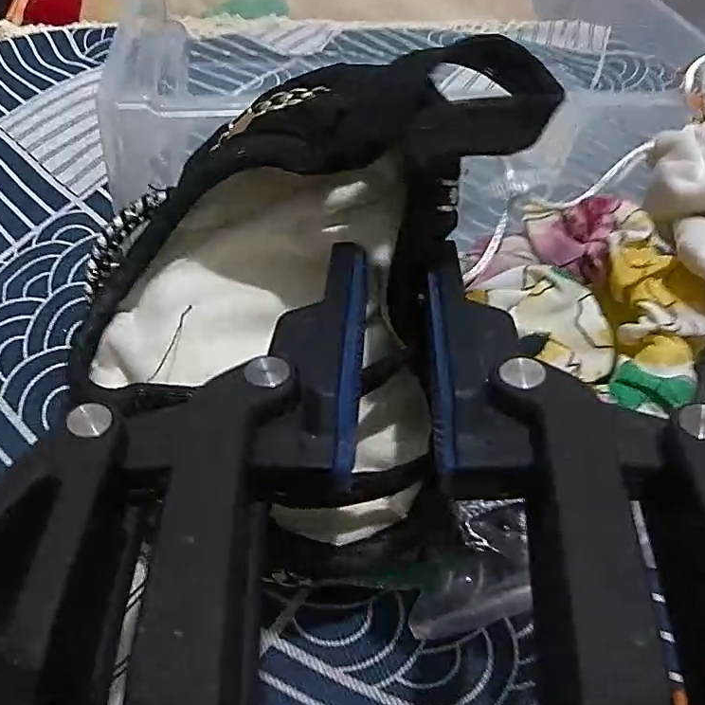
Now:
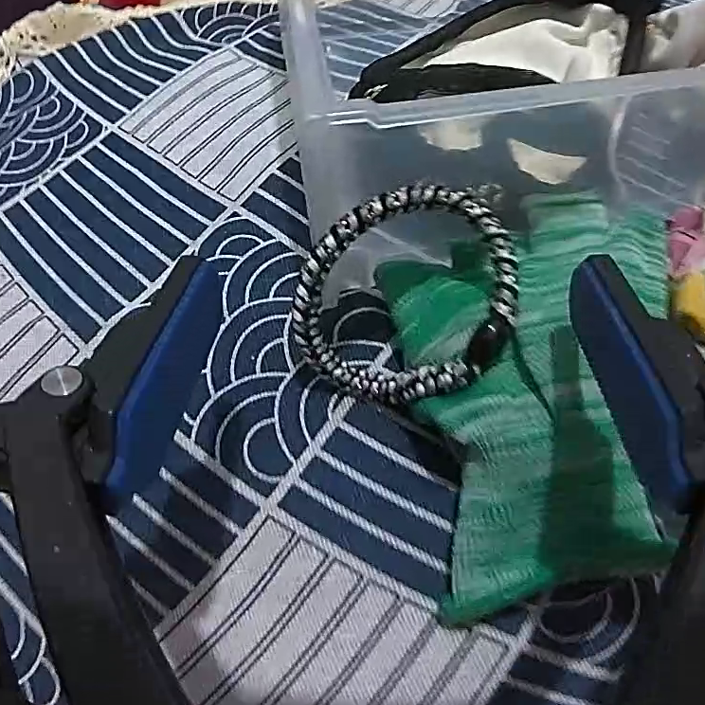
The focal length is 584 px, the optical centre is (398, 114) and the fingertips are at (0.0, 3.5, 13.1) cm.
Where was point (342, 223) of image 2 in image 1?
[129, 206]
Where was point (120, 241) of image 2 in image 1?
out of view
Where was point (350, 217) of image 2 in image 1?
[137, 203]
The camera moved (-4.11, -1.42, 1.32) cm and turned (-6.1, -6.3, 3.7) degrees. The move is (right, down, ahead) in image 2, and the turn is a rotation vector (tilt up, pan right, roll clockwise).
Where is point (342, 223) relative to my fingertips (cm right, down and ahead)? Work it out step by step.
Same point in image 1: (129, 206)
Lens distortion: too large to triangulate
Depth by eye ≈ 14.3 cm
Right of the camera = (x - centre x) × depth / focal length = (342 - 398) × 14.3 / 584 = -1.4 cm
Down from the camera = (y - centre y) × depth / focal length = (223 - 114) × 14.3 / 584 = 2.7 cm
Offset = (right, down, depth) - fingertips = (-1.4, 2.7, 14.3) - (0.0, 3.5, 13.1) = (-1.4, -0.8, 1.2) cm
Would the fingertips close on that exact spot? maybe
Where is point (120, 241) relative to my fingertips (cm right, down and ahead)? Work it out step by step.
Same point in image 1: out of view, so can't triangulate
Depth by eye ≈ 18.5 cm
Right of the camera ≈ -9.7 cm
Down from the camera ≈ 4.4 cm
Offset = (right, down, depth) - fingertips = (-9.7, 4.4, 18.5) - (0.0, 3.5, 13.1) = (-9.7, 0.9, 5.4) cm
Would the fingertips close on that exact spot? no
